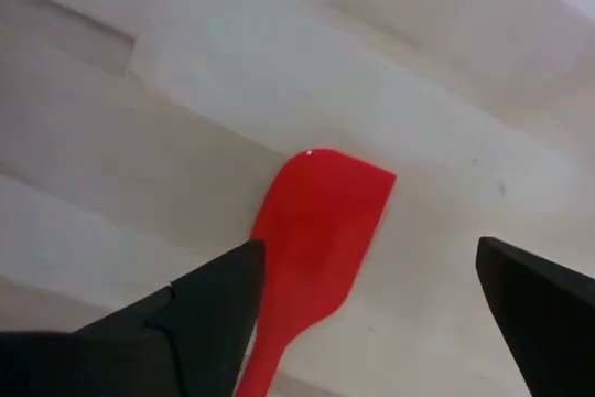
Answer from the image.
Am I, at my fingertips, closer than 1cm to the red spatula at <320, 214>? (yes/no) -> No
